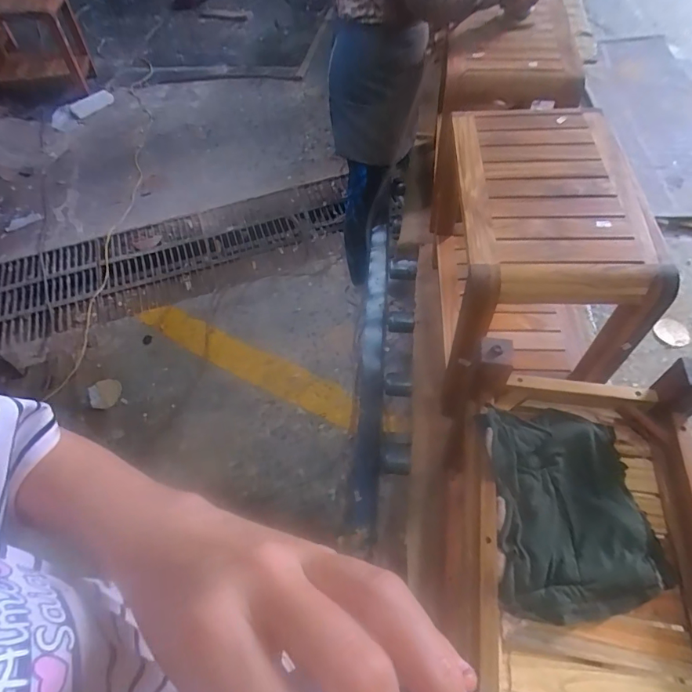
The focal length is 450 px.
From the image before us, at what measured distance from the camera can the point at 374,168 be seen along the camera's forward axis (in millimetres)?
1313

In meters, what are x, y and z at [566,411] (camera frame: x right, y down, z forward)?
(0.331, 0.097, 0.681)

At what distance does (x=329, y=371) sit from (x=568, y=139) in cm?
105.9

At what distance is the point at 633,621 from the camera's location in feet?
1.773

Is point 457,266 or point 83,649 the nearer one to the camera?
point 83,649

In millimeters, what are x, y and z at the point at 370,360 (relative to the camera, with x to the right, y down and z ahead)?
(64, 37, 1198)

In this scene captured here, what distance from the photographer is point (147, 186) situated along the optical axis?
2.242 metres

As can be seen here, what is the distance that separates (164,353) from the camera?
169.5cm

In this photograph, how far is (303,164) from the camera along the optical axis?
2.338m

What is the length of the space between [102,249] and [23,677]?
225.8cm

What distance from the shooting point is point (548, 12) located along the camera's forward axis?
3.655 ft

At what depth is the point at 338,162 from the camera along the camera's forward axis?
2196mm

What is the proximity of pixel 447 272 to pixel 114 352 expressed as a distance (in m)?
1.314

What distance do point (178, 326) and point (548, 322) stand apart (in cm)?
136.5

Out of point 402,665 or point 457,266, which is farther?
point 457,266

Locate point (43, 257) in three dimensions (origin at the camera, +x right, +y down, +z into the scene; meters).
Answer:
(-1.371, -0.402, 2.053)

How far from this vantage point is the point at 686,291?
172.3 cm

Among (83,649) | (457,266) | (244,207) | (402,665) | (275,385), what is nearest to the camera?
(402,665)

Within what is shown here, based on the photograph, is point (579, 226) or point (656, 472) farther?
point (579, 226)

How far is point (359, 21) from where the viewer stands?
1073mm

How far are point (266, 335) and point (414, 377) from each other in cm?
80.3

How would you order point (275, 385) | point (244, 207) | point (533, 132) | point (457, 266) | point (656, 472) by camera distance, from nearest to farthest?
point (656, 472) → point (533, 132) → point (457, 266) → point (275, 385) → point (244, 207)

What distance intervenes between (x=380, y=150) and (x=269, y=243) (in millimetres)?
938
